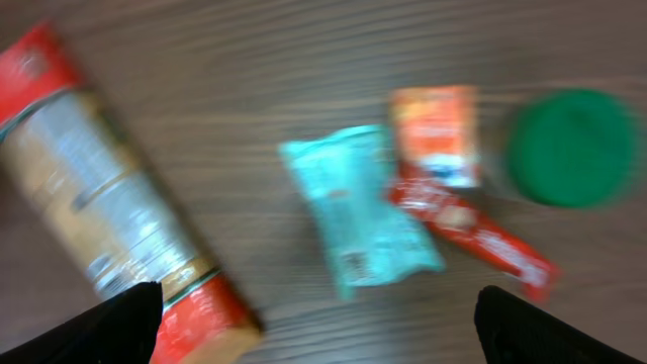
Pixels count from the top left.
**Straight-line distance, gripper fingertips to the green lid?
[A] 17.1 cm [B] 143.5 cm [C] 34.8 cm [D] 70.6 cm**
[A] 17.1 cm

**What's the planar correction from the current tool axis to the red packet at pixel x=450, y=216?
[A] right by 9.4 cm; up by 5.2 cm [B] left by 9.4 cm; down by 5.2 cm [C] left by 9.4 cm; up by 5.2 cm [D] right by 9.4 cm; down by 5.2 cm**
[D] right by 9.4 cm; down by 5.2 cm

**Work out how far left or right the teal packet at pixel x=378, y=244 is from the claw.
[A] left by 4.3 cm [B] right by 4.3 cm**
[B] right by 4.3 cm

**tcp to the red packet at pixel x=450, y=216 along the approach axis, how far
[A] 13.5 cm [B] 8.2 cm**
[A] 13.5 cm

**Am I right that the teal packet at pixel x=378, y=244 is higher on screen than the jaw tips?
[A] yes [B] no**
[A] yes

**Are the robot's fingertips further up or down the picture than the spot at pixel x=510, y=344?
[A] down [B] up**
[B] up

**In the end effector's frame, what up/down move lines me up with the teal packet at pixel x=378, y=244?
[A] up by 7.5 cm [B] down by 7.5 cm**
[B] down by 7.5 cm

